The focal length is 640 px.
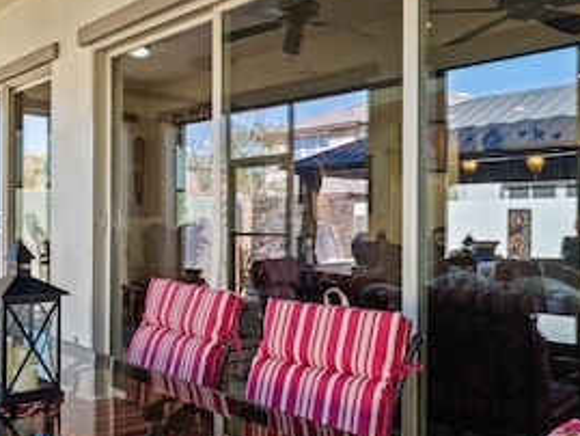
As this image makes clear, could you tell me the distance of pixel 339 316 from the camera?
2.07 metres

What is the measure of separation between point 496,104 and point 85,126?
8.88 feet

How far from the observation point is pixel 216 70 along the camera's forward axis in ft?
11.5

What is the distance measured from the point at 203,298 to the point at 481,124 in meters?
1.22

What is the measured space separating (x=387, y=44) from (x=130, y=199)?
208 centimetres

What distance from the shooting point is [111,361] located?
99.3 inches

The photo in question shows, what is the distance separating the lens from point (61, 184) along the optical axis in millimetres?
4452

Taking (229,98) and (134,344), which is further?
(229,98)

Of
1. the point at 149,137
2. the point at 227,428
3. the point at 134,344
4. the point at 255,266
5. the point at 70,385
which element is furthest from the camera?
the point at 149,137

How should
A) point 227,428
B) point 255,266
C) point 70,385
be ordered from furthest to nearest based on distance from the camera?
point 255,266 > point 70,385 > point 227,428

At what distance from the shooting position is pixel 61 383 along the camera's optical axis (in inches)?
86.5

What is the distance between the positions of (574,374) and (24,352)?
185 centimetres

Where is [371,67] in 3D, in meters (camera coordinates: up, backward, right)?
(0.65, -2.91, 0.33)

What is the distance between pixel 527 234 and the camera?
246 centimetres

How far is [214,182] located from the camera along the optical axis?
3530mm

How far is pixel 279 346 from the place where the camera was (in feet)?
7.21

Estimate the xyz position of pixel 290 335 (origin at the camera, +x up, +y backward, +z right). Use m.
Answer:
(-0.39, -2.17, -0.02)

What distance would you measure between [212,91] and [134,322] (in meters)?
1.59

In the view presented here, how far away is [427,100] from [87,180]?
2448 millimetres

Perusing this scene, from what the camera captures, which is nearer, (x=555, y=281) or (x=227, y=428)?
(x=227, y=428)

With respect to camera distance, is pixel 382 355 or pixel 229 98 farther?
pixel 229 98

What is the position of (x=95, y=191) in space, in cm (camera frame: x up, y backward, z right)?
(18, -418, -132)

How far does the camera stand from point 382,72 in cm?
286
